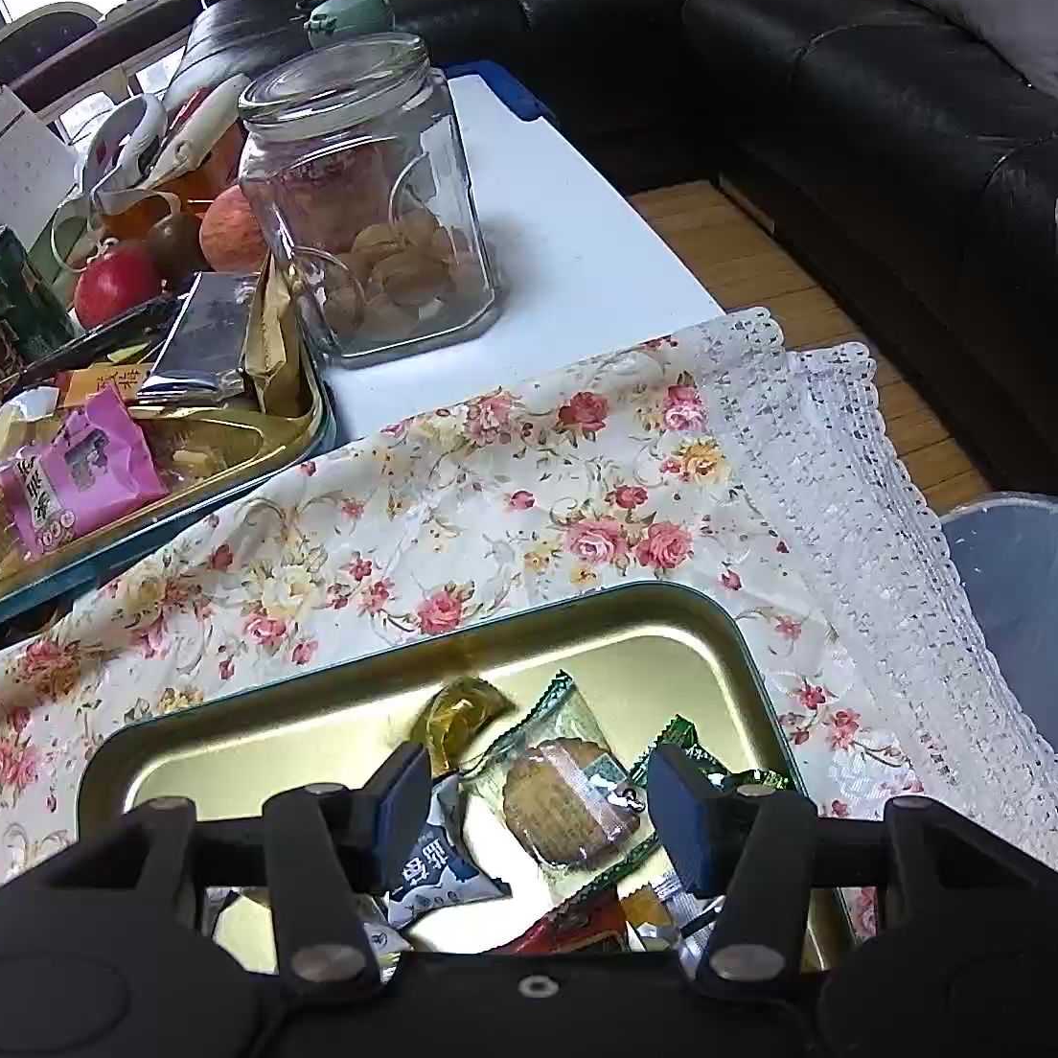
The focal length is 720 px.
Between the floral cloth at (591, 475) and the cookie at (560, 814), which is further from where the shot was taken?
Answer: floral cloth
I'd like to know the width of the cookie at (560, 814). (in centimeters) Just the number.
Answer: 4.8
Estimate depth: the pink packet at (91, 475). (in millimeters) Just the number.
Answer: 334
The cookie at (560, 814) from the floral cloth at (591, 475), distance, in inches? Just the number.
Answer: 6.9
